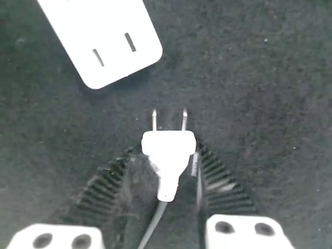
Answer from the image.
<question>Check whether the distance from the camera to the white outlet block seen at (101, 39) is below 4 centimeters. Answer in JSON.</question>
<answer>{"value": false}</answer>
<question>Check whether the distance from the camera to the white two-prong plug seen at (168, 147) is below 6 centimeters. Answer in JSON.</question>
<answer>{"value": false}</answer>
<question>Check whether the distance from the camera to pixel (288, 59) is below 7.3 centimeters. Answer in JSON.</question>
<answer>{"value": false}</answer>
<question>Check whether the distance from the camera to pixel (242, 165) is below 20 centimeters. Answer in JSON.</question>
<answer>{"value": true}</answer>
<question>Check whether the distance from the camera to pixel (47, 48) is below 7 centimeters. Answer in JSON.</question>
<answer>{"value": false}</answer>
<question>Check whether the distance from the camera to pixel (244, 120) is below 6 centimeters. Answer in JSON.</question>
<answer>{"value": false}</answer>
